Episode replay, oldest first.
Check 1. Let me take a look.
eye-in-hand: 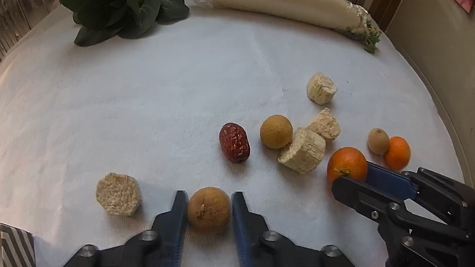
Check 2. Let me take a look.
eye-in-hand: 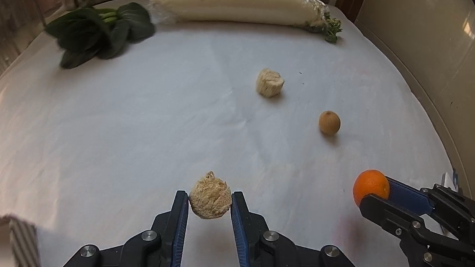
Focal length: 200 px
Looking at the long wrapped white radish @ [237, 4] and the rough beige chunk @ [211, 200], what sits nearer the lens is the rough beige chunk.
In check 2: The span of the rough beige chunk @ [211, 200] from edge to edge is 25 mm.
